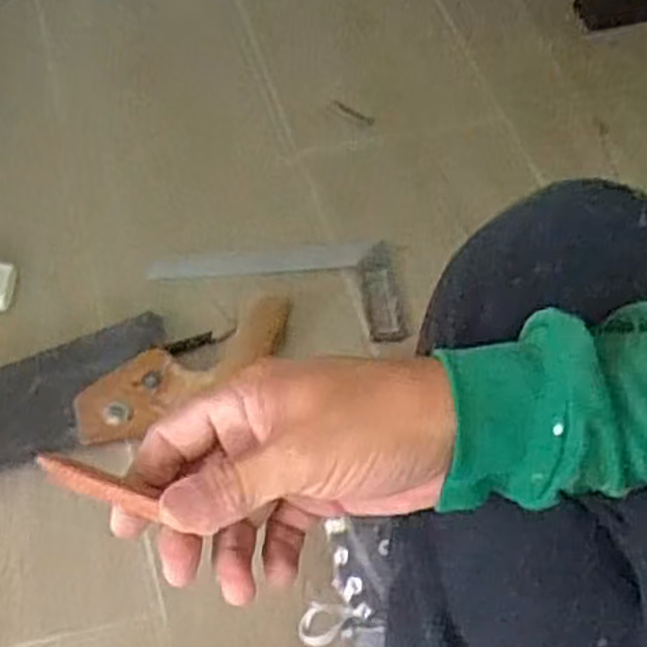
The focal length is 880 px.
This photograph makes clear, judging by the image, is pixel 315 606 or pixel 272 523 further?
pixel 315 606

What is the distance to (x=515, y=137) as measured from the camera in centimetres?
91.9

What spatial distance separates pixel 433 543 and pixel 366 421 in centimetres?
11.8

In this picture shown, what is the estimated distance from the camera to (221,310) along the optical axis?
0.726 metres

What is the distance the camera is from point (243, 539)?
1.288 ft

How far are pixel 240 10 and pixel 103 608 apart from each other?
0.639 m

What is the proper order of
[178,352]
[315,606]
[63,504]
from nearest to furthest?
[315,606], [63,504], [178,352]

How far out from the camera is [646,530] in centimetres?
42.0

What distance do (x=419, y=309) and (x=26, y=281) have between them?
32.5cm

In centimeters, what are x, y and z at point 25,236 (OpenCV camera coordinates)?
(-25.3, -7.3, 74.1)

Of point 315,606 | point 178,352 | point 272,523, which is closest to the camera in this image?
point 272,523

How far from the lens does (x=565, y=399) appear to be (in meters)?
0.365

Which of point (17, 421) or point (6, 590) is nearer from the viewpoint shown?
point (6, 590)

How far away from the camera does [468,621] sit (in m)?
0.426

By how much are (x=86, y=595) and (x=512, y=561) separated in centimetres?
29.2

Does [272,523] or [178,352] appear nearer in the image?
[272,523]

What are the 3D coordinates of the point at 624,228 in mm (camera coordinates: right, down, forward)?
(158, -48, 492)

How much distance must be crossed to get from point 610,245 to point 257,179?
46.0cm

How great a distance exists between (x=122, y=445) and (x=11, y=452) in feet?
0.266

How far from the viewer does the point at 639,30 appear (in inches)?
42.48

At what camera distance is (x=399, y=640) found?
445 millimetres

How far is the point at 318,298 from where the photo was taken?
28.69 inches

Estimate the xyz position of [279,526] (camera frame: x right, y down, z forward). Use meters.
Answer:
(-0.021, 0.096, 0.410)
